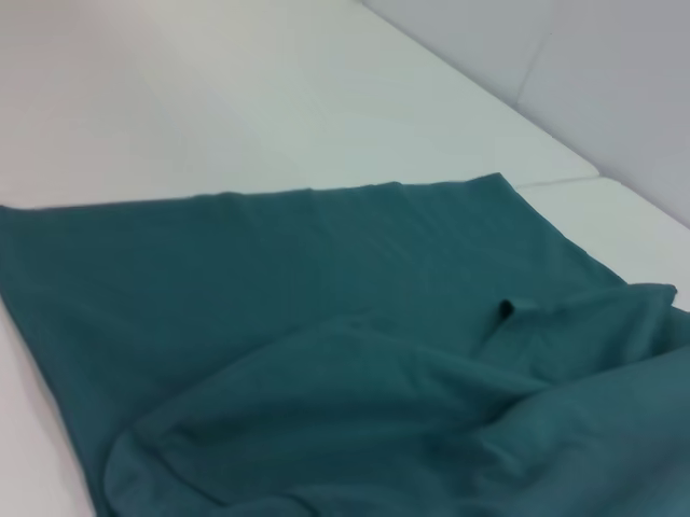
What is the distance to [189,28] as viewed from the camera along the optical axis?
31.77 inches

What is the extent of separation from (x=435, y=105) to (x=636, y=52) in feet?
0.88

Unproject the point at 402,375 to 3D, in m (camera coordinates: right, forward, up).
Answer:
(0.042, 0.425, -0.073)

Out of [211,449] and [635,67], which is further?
[635,67]

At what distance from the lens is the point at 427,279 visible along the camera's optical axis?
530 millimetres

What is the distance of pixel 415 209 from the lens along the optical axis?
0.62 meters

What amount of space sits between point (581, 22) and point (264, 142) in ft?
1.80

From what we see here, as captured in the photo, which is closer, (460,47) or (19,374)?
(19,374)

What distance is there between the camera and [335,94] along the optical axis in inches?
31.61

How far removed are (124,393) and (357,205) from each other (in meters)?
0.30

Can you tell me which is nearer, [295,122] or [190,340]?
[190,340]

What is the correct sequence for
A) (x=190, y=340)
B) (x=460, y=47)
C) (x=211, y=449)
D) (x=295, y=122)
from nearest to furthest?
(x=211, y=449) < (x=190, y=340) < (x=295, y=122) < (x=460, y=47)

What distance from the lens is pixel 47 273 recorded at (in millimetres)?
391

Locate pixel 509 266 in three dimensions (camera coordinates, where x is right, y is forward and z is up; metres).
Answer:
(0.154, 0.593, -0.003)

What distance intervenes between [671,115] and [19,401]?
0.83 metres

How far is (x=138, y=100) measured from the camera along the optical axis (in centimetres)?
61.0

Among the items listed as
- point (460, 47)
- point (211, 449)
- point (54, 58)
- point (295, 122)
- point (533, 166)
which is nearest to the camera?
point (211, 449)

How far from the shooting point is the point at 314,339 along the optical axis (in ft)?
1.39

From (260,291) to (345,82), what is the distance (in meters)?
0.48

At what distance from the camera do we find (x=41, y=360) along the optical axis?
0.34 metres

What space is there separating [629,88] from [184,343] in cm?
74.9

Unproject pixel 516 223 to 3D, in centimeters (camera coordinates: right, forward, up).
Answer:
(18.0, 66.5, 4.0)

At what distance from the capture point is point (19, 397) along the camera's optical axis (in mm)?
321
